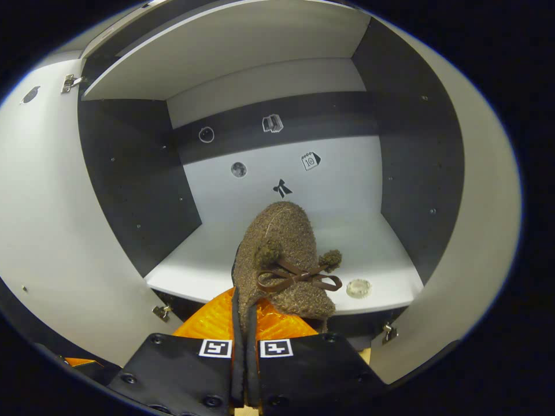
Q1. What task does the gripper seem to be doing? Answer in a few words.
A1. Moving a slipper at a cabinet

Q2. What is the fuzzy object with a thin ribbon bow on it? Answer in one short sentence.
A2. It is a brown slipper.

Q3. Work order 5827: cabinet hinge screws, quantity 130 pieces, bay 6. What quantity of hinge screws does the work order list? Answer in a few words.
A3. 130 pieces

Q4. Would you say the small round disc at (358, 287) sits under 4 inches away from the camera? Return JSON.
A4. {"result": false}

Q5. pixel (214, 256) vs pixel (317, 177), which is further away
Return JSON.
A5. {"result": "pixel (317, 177)"}

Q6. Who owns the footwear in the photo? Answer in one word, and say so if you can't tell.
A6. Unknown

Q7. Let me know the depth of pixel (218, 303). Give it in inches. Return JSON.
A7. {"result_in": 4.2}

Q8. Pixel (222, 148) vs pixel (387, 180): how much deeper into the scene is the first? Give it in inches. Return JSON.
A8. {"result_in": 2.8}

